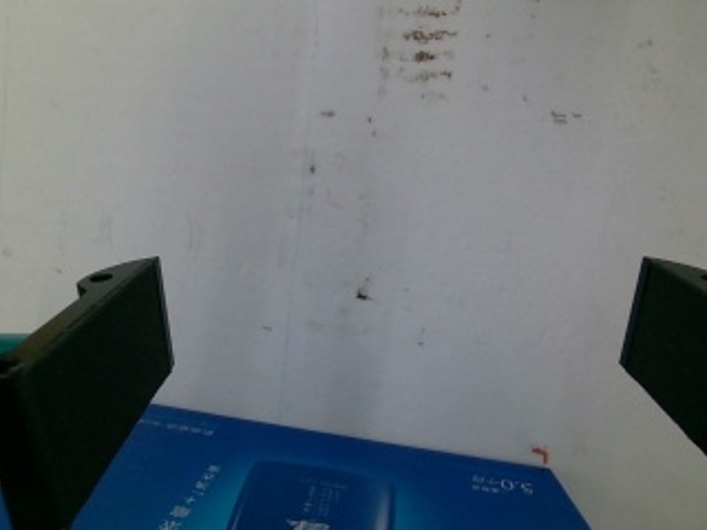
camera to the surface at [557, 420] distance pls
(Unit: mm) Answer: Approx. 267 mm
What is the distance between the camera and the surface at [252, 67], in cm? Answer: Approx. 26.5 cm
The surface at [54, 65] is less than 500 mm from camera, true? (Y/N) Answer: Y
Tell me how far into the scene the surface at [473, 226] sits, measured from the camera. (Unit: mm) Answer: Approx. 263 mm
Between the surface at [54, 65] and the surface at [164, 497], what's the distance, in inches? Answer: Approx. 9.6 in
